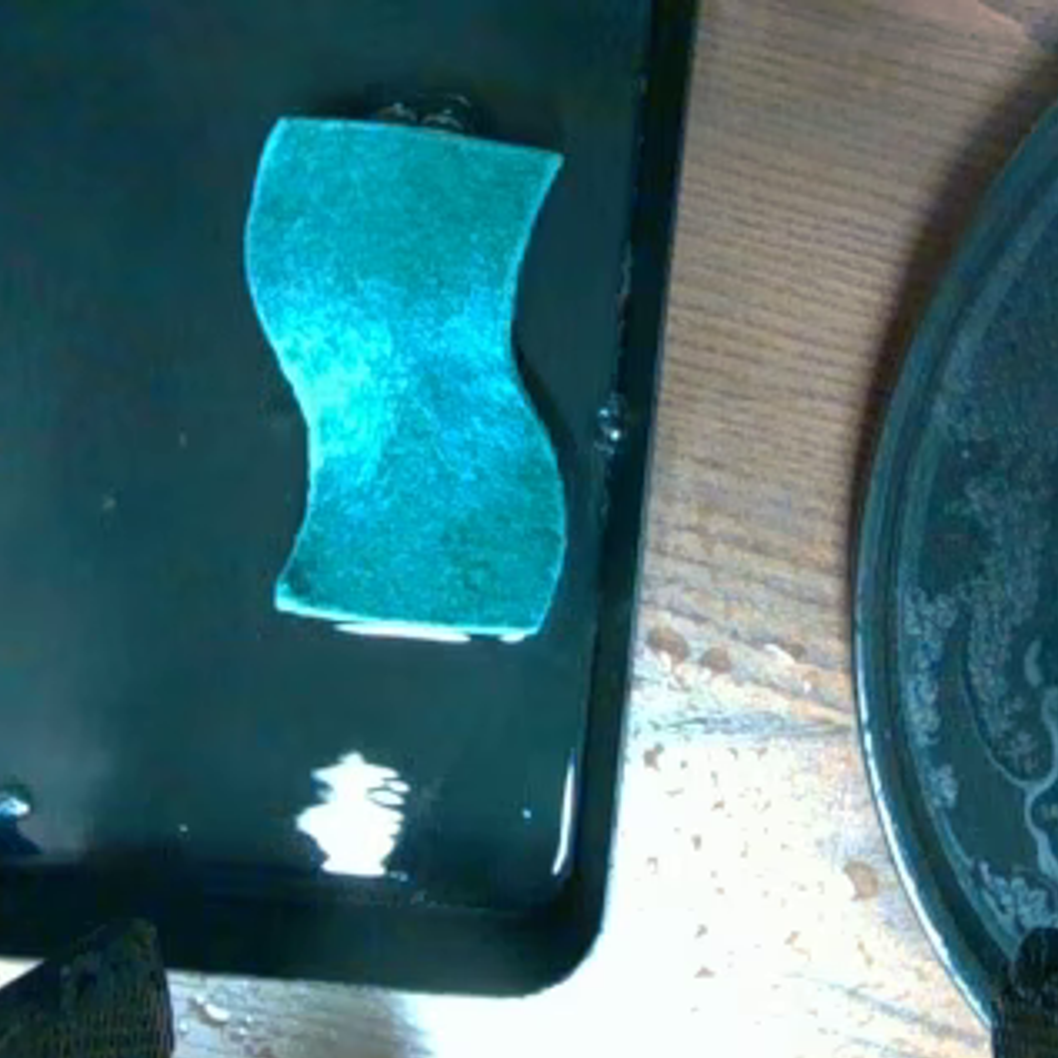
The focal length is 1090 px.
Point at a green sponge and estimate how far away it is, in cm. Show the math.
Pixel: (395, 205)
Edges: (400, 129), (409, 630)
Apparent span = sqrt((409 - 400)^2 + (630 - 129)^2) = 501 px
Real span ≈ 11.2 cm
Distance = focal length * real span / apparent span = 1090 * 11.2 / 501 = 24.4 cm
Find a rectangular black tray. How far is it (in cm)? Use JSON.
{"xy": [91, 722], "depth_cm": 28.6}
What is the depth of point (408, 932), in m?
0.284
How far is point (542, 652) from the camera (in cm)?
28.7
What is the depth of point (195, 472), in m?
0.277
